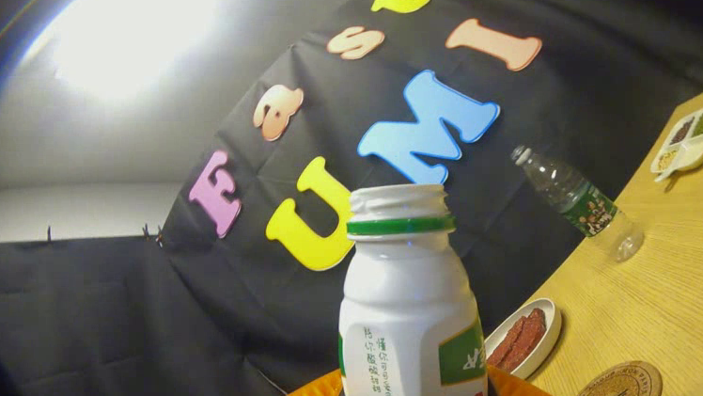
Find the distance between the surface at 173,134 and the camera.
1338 mm
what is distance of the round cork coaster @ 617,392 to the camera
94 mm
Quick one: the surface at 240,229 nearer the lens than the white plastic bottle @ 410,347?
no
